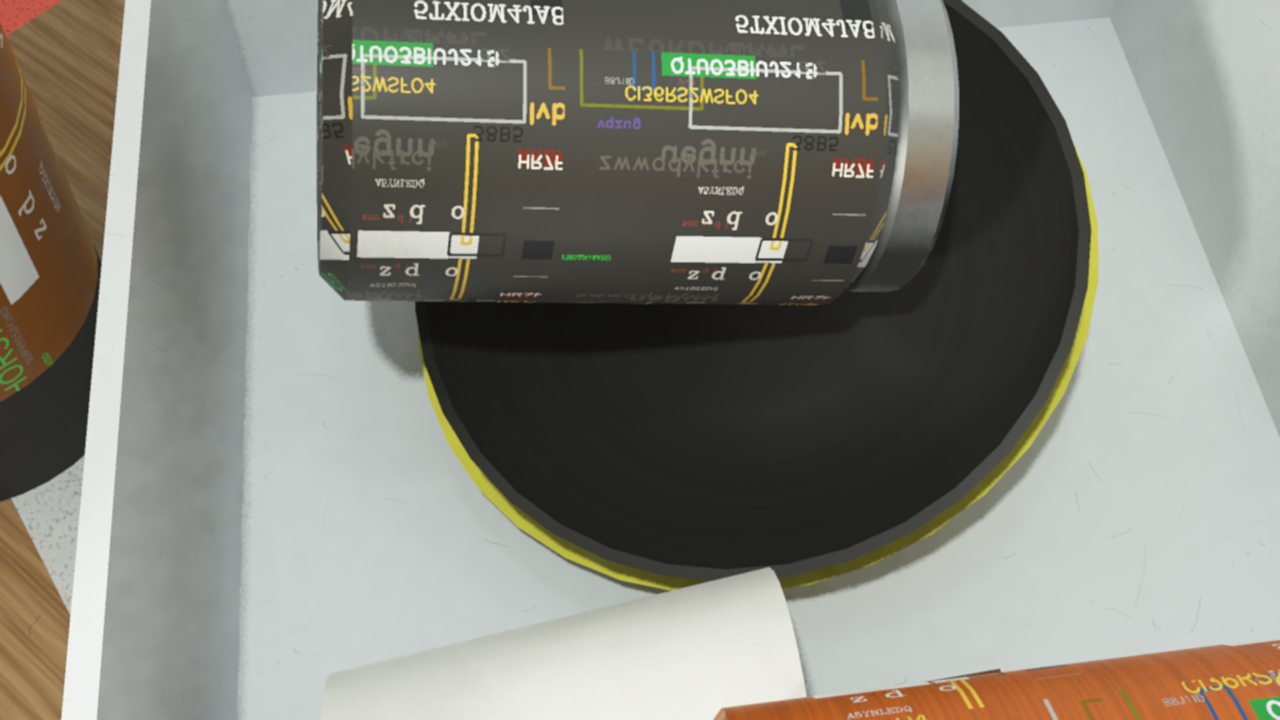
The distance separating the spot at pixel 303,351 and the jar at 631,148 is roughly 6 inches.
The jar at 631,148 is at a depth of 15 inches.
For the spot at pixel 49,470 versus the spot at pixel 435,686, closer to the camera is the spot at pixel 435,686.
The depth of the spot at pixel 253,701 is 17 inches.
